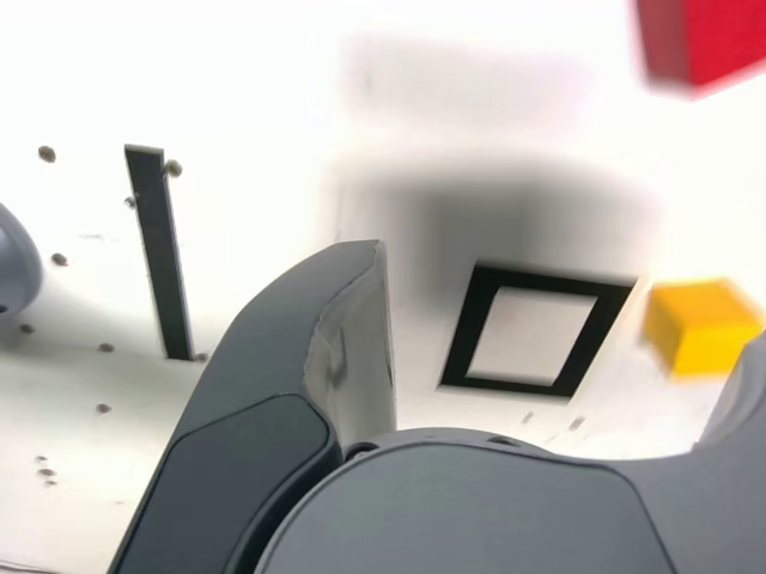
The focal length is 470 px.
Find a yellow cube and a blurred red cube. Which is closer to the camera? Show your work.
Yellow cube: at (700, 327), depth ≈ 24.5 cm
Blurred red cube: at (706, 36), depth ≈ 16.8 cm
Compare the depths: 16.8 < 24.5
Closer: blurred red cube
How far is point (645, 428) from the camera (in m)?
0.351
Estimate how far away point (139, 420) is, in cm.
36.0
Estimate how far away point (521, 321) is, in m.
0.293
